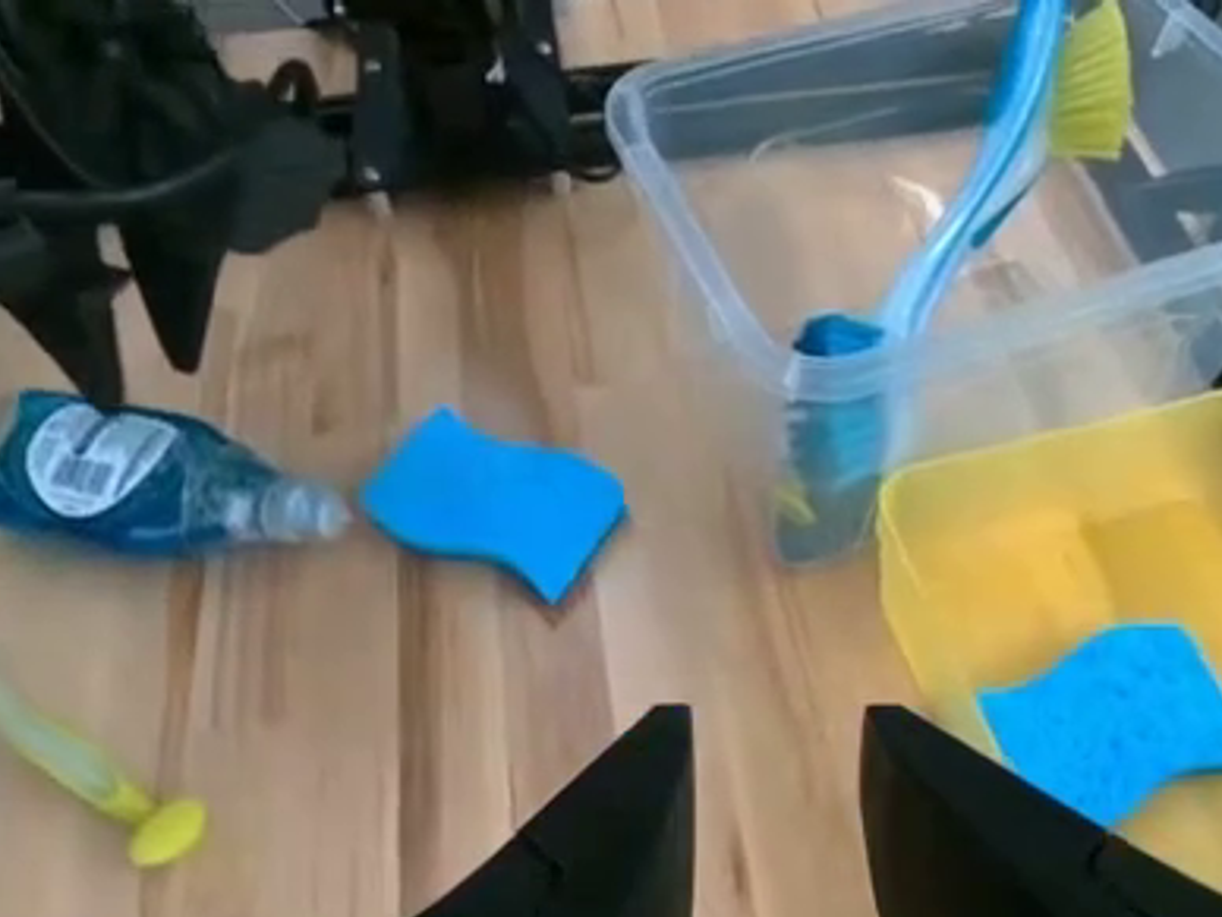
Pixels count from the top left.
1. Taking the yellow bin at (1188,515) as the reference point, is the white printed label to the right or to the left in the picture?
left
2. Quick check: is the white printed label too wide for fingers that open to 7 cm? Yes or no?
no
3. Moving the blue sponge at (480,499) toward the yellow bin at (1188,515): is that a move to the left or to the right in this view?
right
